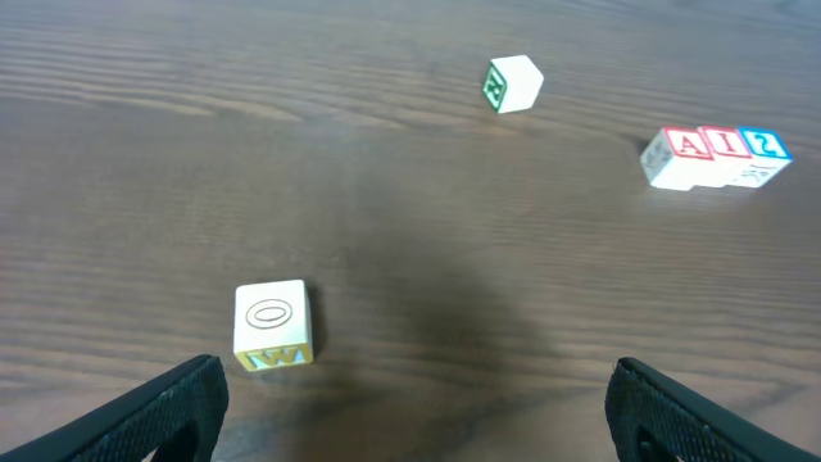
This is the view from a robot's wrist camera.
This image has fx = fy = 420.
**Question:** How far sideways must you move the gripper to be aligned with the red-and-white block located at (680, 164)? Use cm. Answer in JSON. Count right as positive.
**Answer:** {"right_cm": 17.9}

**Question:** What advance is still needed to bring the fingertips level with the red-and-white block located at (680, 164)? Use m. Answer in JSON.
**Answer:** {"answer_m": 0.199}

